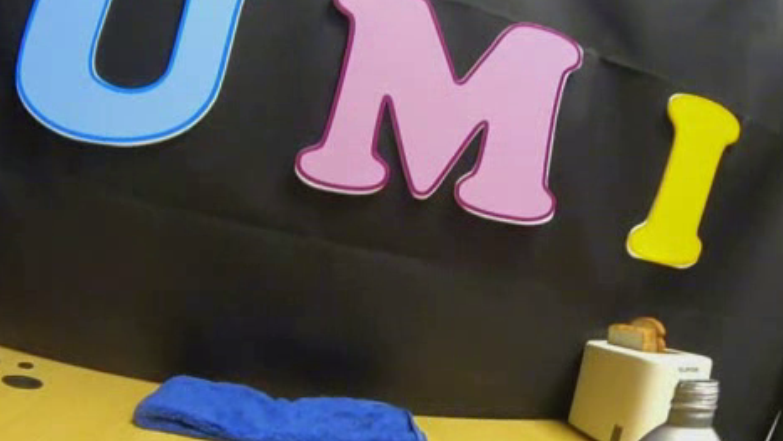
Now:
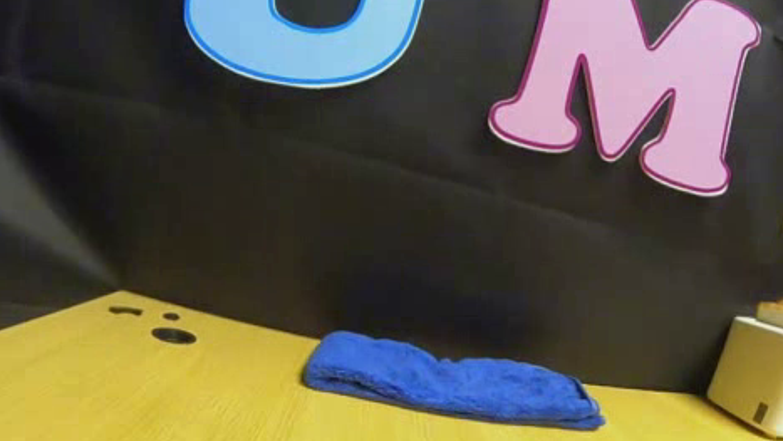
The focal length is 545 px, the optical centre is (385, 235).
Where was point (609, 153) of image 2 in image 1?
[420, 190]
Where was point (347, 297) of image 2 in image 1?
[191, 342]
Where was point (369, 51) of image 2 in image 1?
[178, 107]
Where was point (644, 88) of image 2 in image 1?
[454, 122]
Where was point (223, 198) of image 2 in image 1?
[59, 252]
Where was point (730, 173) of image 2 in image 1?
[555, 199]
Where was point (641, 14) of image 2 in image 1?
[449, 49]
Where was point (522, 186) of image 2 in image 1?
[334, 228]
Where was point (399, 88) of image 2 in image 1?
[210, 140]
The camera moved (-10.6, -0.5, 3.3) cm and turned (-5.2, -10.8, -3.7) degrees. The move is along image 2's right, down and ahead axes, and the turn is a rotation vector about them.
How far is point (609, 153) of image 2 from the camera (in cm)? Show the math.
In image 1: (420, 190)
Lens distortion: too large to triangulate
Depth by eye: about 67.6 cm
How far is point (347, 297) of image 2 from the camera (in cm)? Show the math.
In image 1: (191, 342)
Lens distortion: too large to triangulate
Depth by eye: about 73.9 cm
